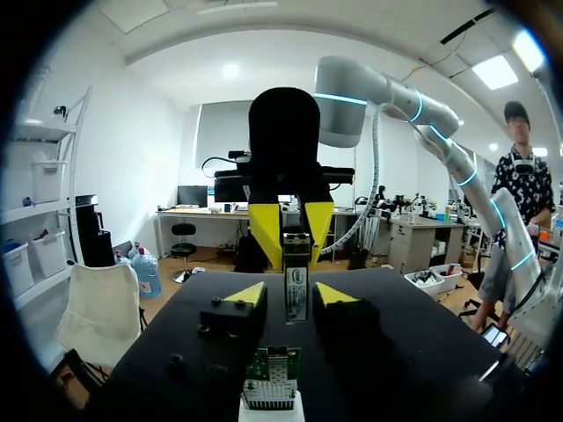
Does point x=333, y=129 fall at a range of less than 1.9 feet from the camera? Write 1 for yes and 0 for no. 1
How far is it from the optical module at x=296, y=295 over to point x=175, y=266? Between the optical module at x=296, y=295 and point x=175, y=266, the distance is 8.7 feet.
Checking: how far is point x=333, y=129 from point x=213, y=236? The direct distance between point x=333, y=129 and point x=213, y=236 works out to 9.8 feet.
Quick one: depth of the optical module at x=296, y=295? The optical module at x=296, y=295 has a depth from the camera of 0.3 feet.
Figure out the depth difference between point x=213, y=236 and the closer point x=175, y=266 The difference in camera distance, point x=213, y=236 minus point x=175, y=266, is 2.5 feet.
hey which is further back, point x=331, y=258 or point x=132, y=242 Looking at point x=331, y=258 and point x=132, y=242, the one further back is point x=331, y=258.
For this image, determine the depth of point x=386, y=121. From where the picture was taken, point x=386, y=121 is about 8.6 feet away.
Distance of point x=323, y=158 from the lens? In this image, the depth of point x=323, y=158 is roughly 9.5 feet.
